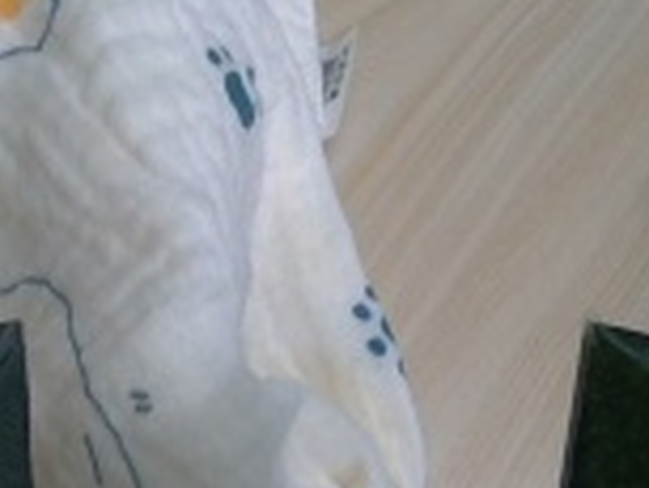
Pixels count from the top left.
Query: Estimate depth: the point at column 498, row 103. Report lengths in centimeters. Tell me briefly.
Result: Depth: 26.8 cm.
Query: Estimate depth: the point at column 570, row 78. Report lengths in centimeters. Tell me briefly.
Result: Depth: 29.1 cm.
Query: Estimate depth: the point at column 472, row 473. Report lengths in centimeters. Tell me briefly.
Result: Depth: 20.7 cm.
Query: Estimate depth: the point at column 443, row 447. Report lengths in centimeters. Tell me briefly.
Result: Depth: 20.5 cm.
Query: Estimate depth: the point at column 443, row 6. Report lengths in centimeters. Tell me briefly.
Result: Depth: 27.2 cm.
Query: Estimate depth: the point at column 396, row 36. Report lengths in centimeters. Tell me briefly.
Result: Depth: 25.6 cm.
